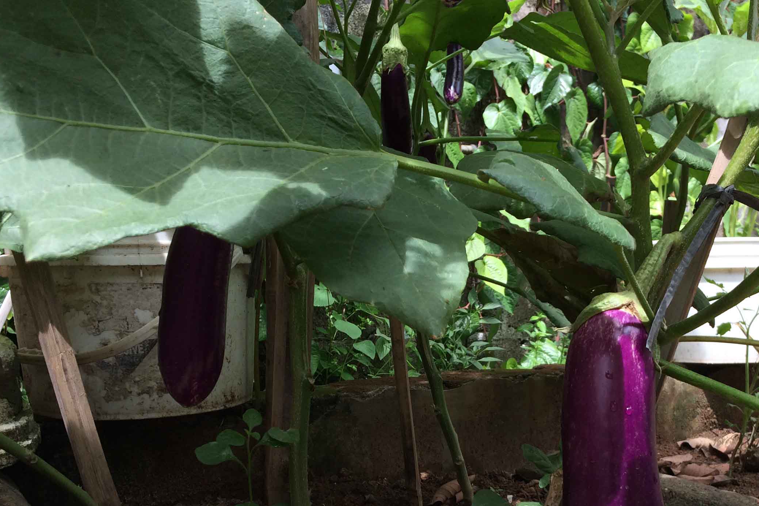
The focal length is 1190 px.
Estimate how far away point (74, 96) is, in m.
0.653
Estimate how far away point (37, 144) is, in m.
0.635
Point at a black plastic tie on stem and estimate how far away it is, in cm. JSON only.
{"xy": [692, 251], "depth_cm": 73.2}
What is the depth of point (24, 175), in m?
0.621
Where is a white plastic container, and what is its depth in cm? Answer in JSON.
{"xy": [125, 310], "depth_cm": 138.7}
